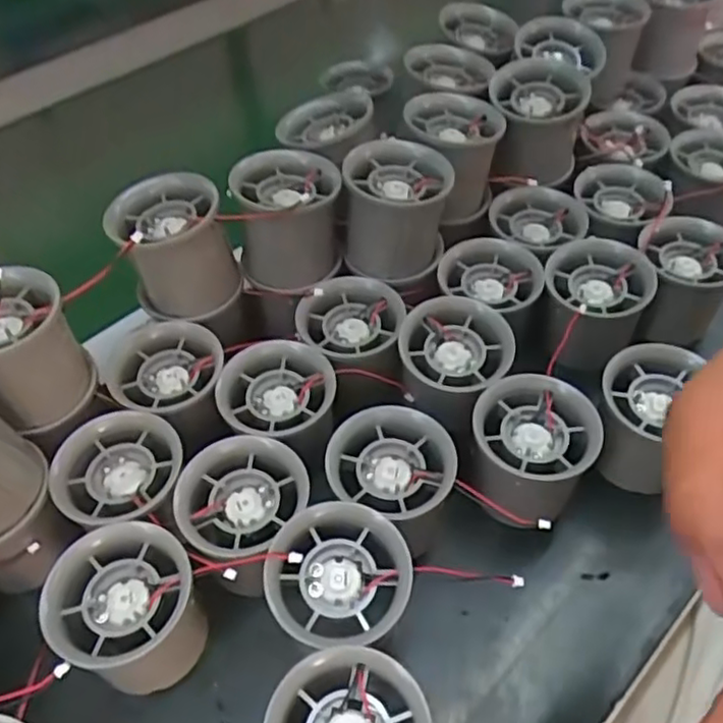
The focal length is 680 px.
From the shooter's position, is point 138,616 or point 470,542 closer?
point 138,616

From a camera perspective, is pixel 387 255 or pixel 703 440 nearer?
pixel 703 440

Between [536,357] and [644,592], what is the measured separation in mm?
150

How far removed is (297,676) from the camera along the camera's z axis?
0.791 ft

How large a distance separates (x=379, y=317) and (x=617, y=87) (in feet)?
0.92

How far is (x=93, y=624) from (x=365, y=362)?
163 millimetres

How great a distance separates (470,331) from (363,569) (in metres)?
0.14

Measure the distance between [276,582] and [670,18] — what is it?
0.45 metres

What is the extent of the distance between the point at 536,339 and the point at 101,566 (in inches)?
10.33

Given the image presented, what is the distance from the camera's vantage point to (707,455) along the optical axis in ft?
0.46

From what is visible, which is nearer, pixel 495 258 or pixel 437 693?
pixel 437 693

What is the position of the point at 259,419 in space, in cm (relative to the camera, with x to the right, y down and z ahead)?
(-4.9, 2.7, 32.5)

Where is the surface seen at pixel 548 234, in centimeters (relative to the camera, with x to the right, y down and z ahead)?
(11.0, -7.5, 40.2)

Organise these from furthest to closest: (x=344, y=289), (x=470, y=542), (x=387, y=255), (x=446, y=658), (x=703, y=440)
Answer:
(x=387, y=255), (x=344, y=289), (x=470, y=542), (x=446, y=658), (x=703, y=440)

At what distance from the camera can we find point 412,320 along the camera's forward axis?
345 millimetres

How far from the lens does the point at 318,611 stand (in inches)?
10.33

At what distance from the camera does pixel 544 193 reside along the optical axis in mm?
410

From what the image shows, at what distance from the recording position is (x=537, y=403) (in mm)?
325

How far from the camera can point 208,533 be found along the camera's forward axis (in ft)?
0.93

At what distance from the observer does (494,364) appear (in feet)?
1.13

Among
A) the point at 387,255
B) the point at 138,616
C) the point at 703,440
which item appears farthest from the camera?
the point at 387,255

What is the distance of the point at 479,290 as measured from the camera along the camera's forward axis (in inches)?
14.77

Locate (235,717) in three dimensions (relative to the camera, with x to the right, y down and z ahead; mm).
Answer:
(-51, 146, 279)
